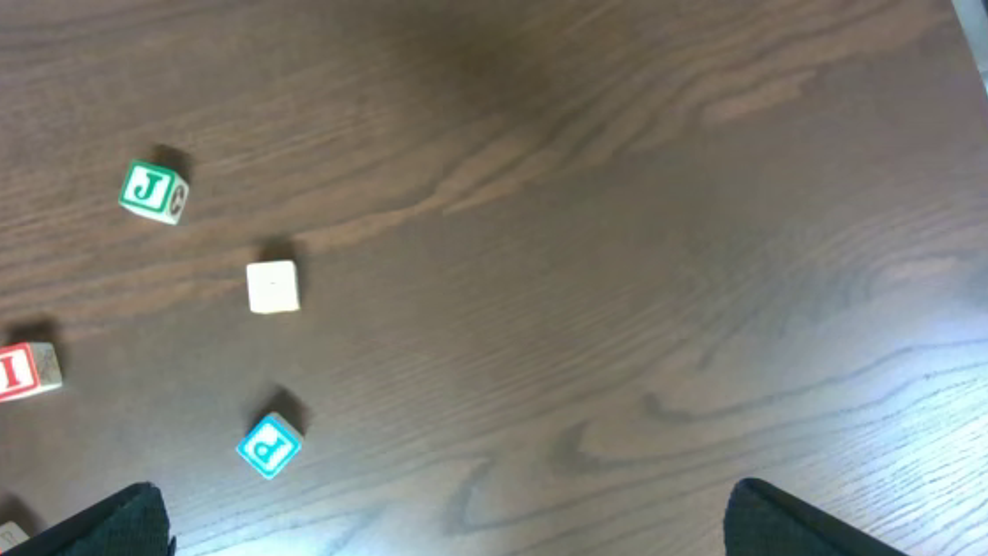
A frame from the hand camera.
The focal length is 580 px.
<question>How far sideways must you move the gripper to be aligned with the cube near (x=272, y=443)? Report lengths in millimeters.</question>
<answer>108 left</answer>
<question>How far sideways must you move the gripper to be aligned with the block near (x=22, y=373)? Report lengths in millimeters.</question>
<answer>258 left</answer>
